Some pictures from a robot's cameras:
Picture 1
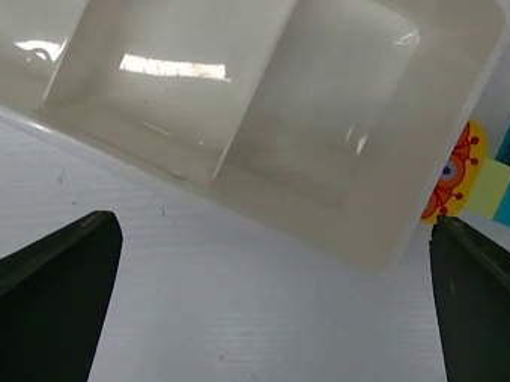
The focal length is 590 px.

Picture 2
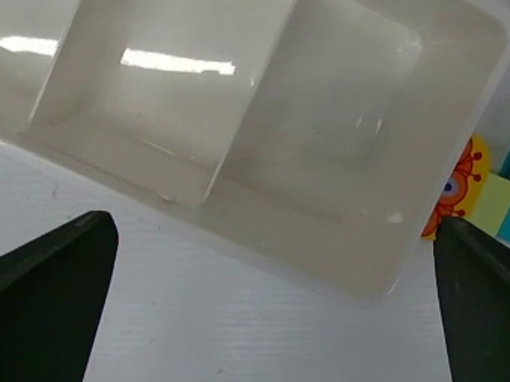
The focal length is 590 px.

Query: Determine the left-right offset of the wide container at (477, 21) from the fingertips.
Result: 8.6 cm to the right.
